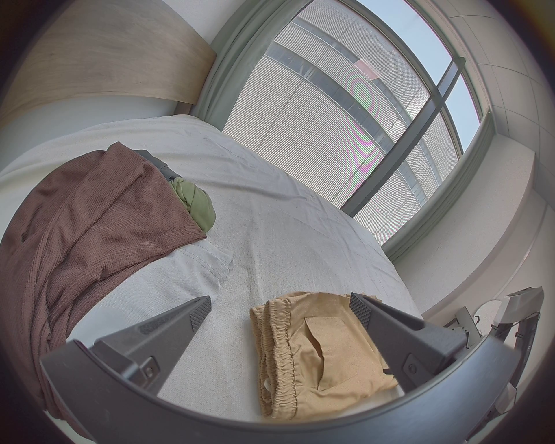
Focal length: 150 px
Between the point at (243, 123) and the point at (363, 247), the more distant from the lens is the point at (243, 123).
The camera depth at the point at (317, 121) is 1.007 m.
The point at (387, 204) sits 1.334 m from the camera.
The straight-line distance between the point at (399, 141) and the point at (243, 123) is 1.408 m.
The point at (399, 141) lies at roughly 1.065 m from the camera.
The picture puts the point at (318, 199) at a depth of 1.043 m.
The direct distance between the point at (387, 204) and the point at (317, 121) works out to 1.074 m.
The camera is separated from the point at (347, 108) by 0.944 m.
